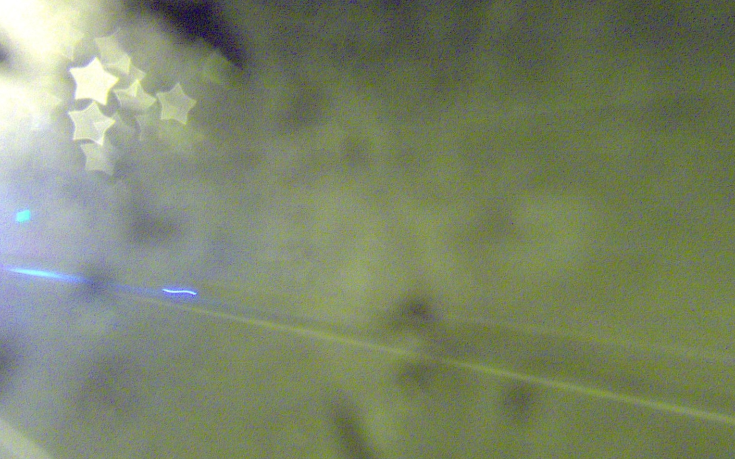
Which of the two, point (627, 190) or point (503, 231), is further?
point (503, 231)

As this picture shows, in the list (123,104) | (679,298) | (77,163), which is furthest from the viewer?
(77,163)

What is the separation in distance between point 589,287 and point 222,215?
22.5 ft

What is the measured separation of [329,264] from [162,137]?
18.3 feet

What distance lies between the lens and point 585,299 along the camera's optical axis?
600cm

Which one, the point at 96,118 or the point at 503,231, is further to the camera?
the point at 96,118

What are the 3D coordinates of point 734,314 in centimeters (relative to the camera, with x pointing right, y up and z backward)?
(344, -77, -521)

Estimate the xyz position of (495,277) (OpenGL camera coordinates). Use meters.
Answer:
(1.59, -0.57, -6.68)

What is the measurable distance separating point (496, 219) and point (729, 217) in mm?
2348

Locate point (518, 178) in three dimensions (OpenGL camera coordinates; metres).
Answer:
(1.87, 0.62, -6.63)

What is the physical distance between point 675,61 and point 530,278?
2702mm

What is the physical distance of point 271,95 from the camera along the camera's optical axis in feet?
29.4

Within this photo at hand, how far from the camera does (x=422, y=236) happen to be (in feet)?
24.2

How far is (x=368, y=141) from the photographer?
794cm

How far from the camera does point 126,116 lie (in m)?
12.1

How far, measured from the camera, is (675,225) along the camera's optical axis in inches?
221

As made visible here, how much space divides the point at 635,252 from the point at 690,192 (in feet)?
2.57

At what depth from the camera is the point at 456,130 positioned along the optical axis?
6997 millimetres

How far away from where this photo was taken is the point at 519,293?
21.3ft

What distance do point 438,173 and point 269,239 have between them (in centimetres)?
355

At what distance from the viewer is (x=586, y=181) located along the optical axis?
20.0ft

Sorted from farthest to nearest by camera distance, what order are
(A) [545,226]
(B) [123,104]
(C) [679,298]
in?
1. (B) [123,104]
2. (A) [545,226]
3. (C) [679,298]

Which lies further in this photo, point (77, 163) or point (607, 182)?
point (77, 163)
